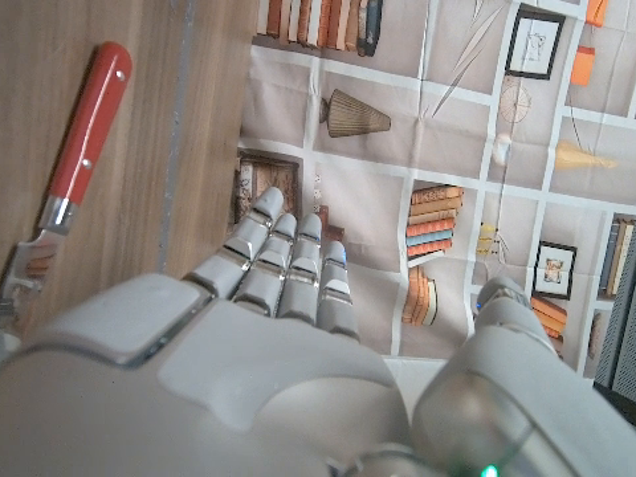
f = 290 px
Pixel (9, 164) and pixel (570, 292): which is further from the camera?
1) pixel (9, 164)
2) pixel (570, 292)
Answer: 2
Could you tell me how far apart pixel (292, 32) and pixel (610, 122) really are?
1) 503.7 cm
2) 66.6 cm
3) 256.6 cm
4) 130.7 cm
Answer: 2
Checking: how far is pixel (365, 296) from my camera right now?
1) 100.4 cm
2) 59.7 cm
Answer: 2
For this image, determine the depth of pixel (292, 32).
1) 53.1 cm
2) 78.5 cm
Answer: 1
What is the depth value of pixel (610, 122)?
1) 128.0 cm
2) 61.0 cm
Answer: 2
